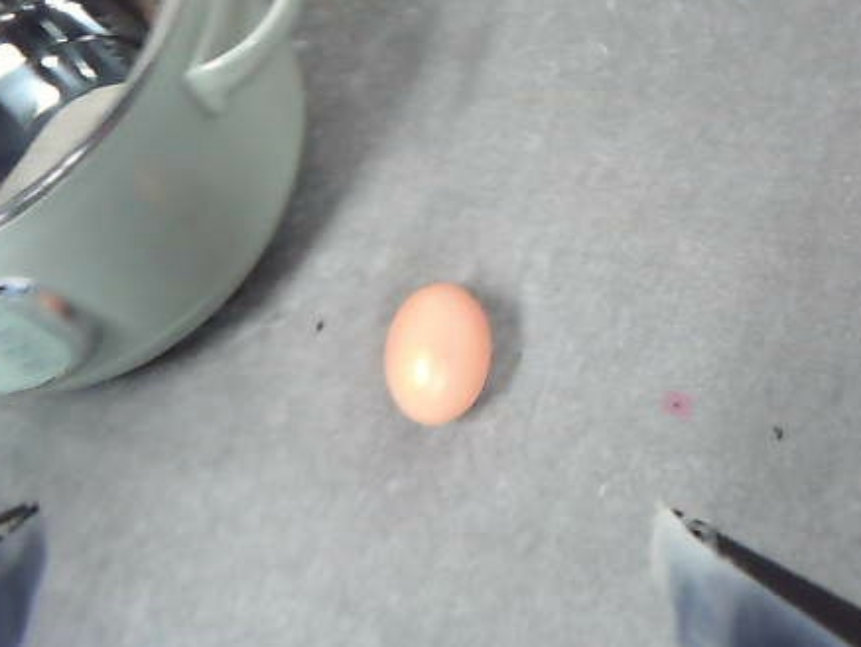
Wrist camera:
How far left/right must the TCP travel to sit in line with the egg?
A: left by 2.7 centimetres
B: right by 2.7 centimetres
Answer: B
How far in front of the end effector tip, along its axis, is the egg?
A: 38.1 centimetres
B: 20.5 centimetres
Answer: B
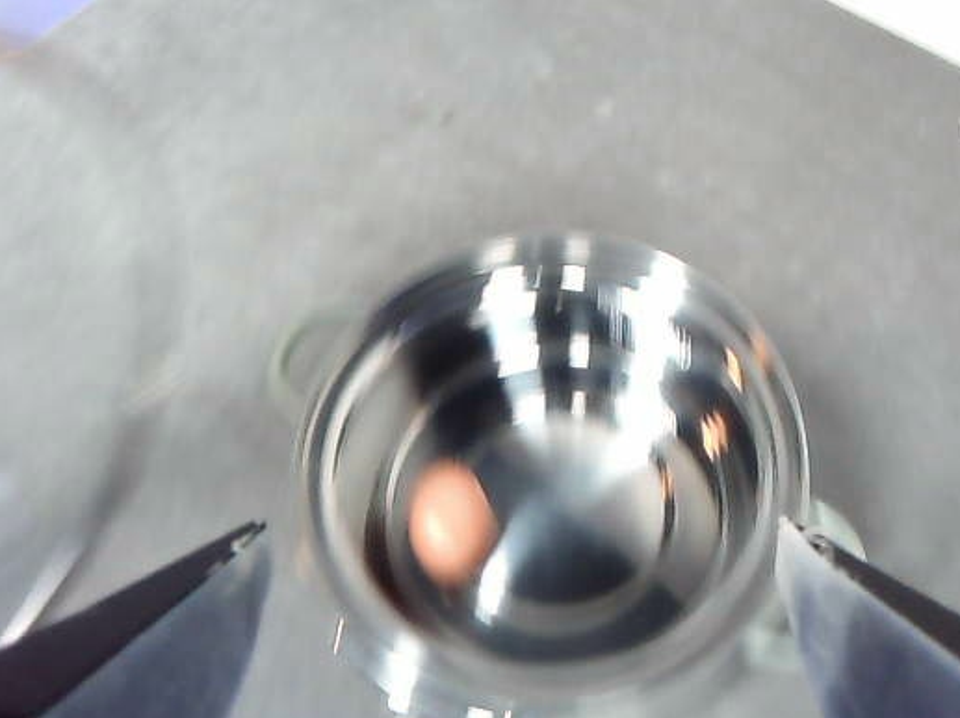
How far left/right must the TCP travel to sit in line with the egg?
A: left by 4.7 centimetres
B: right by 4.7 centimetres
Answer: A
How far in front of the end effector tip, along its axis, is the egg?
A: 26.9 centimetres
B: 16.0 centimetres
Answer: A
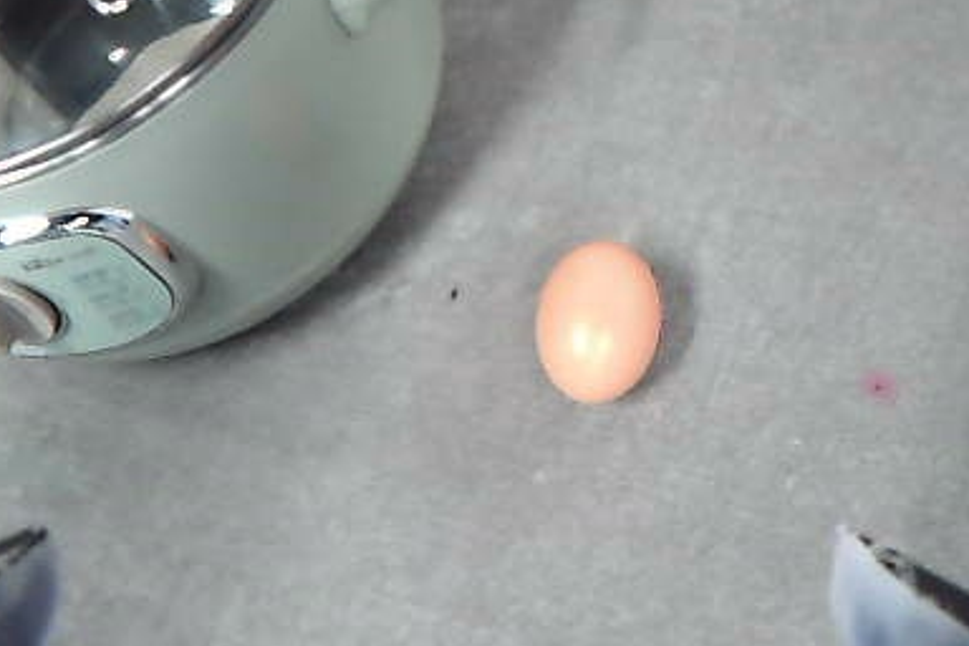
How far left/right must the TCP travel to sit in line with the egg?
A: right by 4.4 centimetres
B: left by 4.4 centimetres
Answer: A
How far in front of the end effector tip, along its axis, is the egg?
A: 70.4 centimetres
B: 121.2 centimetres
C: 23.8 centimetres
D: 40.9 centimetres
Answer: C
